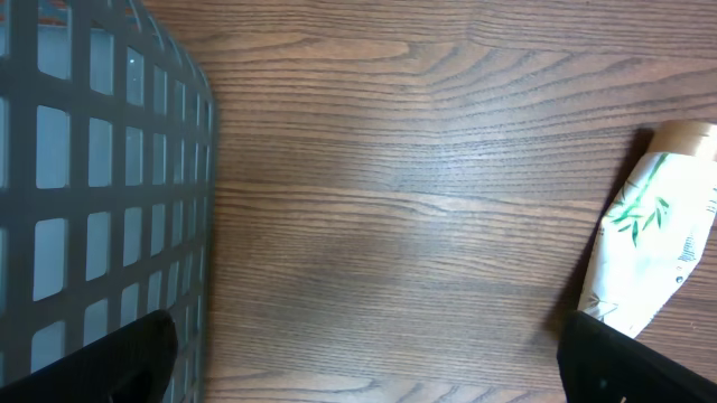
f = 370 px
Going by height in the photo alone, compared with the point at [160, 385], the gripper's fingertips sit higher.
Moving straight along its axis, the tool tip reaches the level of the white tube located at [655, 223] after 16.3 cm.
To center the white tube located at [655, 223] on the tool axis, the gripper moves 21.9 cm to the right and 5.9 cm down.
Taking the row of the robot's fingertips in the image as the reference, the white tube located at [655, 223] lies above it.
